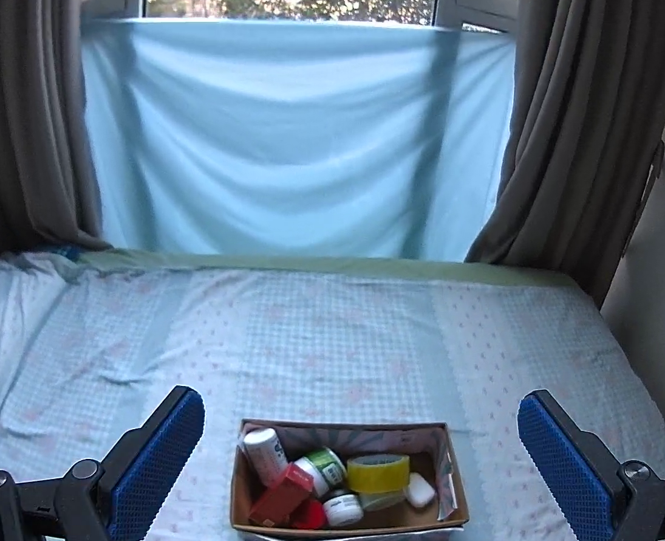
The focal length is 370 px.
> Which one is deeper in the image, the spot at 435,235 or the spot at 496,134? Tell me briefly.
My answer is the spot at 435,235.
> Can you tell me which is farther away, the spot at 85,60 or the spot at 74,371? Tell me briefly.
Looks like the spot at 85,60.
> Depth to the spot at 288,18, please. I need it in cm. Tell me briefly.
It's 92.7 cm away.
